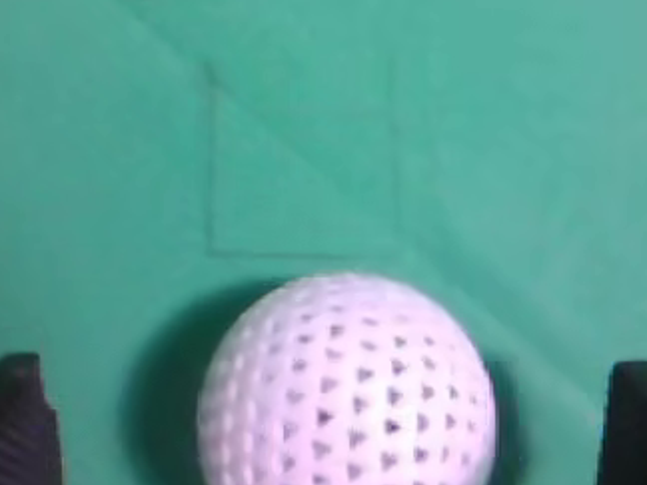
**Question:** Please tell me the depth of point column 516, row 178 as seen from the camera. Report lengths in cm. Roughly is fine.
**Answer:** 16 centimetres

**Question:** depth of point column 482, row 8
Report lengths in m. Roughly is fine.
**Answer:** 0.16 metres

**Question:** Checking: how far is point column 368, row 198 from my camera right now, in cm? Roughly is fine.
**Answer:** 16 centimetres

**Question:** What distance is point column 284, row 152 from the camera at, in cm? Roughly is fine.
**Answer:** 17 centimetres

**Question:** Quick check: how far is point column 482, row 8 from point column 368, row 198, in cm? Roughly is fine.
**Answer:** 4 centimetres

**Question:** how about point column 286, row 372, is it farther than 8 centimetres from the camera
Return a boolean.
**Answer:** true

